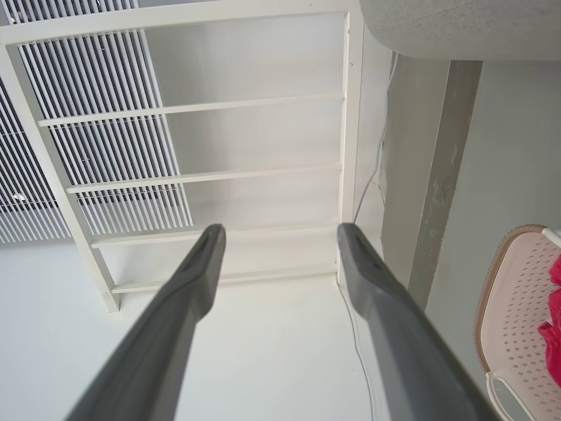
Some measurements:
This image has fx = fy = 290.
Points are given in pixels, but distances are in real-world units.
dist the point at (326, 121) to the point at (205, 124): 16.6 inches.
dist the point at (362, 198) to the point at (115, 382): 42.8 inches.
dist the point at (513, 301) to the point at (376, 108): 27.7 inches.
